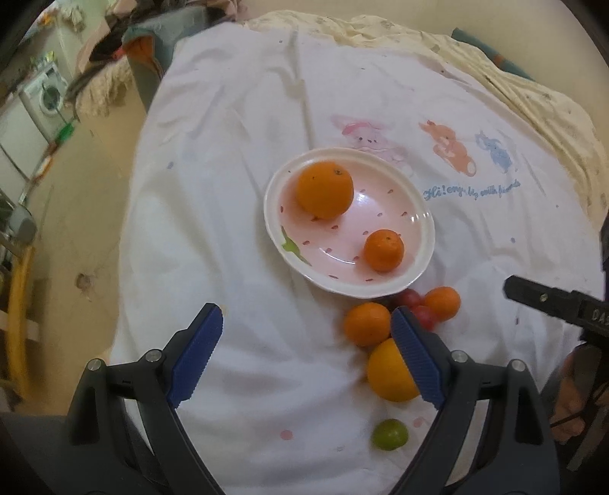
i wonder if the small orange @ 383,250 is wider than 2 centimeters Yes
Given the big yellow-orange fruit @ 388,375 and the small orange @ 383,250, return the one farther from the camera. The small orange lies farther out.
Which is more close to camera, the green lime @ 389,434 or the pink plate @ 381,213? The green lime.
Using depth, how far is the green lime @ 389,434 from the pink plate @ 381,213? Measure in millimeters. 248 millimeters or so.
